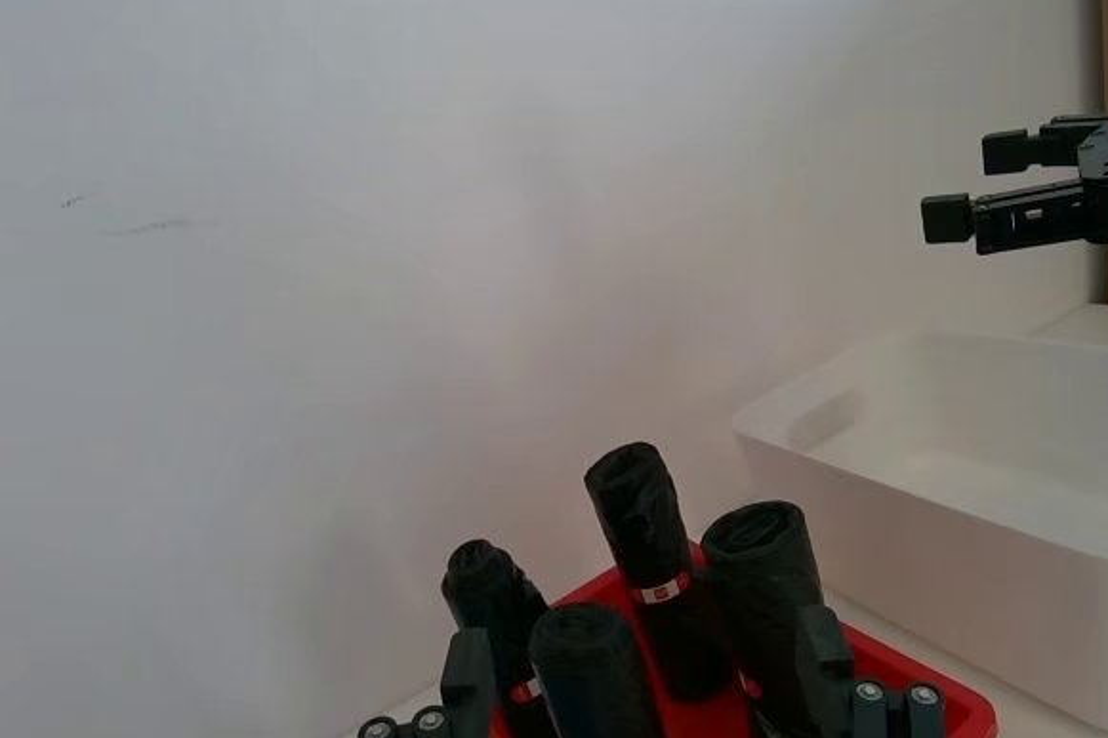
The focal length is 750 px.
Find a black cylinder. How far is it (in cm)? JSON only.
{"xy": [586, 655], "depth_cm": 27.3}
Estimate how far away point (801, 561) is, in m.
0.314
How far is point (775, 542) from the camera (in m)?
0.306
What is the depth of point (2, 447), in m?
0.399
